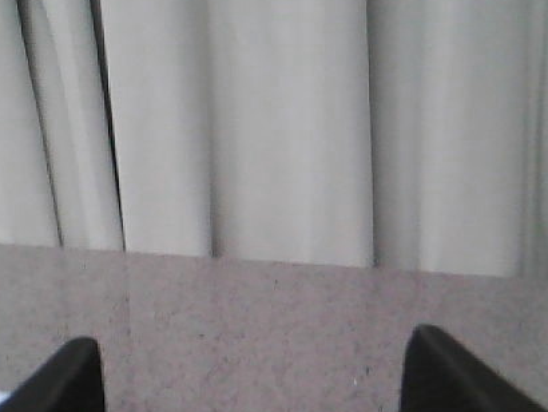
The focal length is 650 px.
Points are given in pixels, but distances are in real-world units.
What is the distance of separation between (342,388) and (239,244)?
0.27m

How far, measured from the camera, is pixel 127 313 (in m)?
0.56

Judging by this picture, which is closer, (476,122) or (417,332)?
(417,332)

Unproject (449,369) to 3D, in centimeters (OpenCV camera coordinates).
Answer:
(2.5, 2.4, 9.6)

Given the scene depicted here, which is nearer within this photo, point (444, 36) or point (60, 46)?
point (444, 36)

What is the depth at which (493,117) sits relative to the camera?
0.59 meters

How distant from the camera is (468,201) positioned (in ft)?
2.03

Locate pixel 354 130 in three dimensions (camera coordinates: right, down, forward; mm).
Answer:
(76, -71, 619)

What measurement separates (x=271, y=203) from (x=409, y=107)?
16.8 cm

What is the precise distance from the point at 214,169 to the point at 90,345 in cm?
57.9

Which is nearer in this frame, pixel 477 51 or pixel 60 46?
pixel 477 51

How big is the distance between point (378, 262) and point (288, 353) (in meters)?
0.21

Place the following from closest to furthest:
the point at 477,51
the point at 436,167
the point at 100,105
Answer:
the point at 477,51
the point at 436,167
the point at 100,105

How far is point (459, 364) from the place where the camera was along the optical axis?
0.10 m

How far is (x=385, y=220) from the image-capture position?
2.178 feet

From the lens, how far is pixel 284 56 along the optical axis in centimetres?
62.3

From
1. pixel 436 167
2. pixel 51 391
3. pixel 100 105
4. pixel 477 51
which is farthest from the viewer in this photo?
pixel 100 105

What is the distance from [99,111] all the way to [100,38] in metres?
0.07

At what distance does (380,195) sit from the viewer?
0.66 m

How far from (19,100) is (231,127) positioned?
0.733ft

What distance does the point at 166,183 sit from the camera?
0.67 meters

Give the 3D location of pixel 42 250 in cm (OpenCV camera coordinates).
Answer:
(-25.1, 4.8, 70.3)

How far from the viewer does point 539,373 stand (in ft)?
1.56
